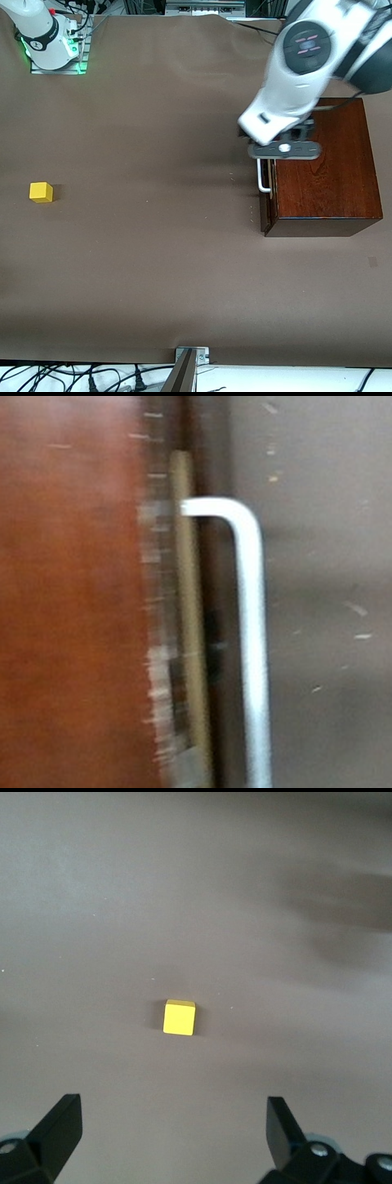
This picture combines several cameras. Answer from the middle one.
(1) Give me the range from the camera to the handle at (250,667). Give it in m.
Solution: 0.309 metres
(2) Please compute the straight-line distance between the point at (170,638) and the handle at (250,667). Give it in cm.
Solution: 5.8 centimetres
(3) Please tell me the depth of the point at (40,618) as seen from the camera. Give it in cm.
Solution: 26.2 centimetres
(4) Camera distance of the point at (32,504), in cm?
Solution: 25.1 centimetres
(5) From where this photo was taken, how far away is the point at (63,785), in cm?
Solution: 27.8 centimetres
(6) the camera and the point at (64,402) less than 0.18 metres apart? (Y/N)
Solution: N
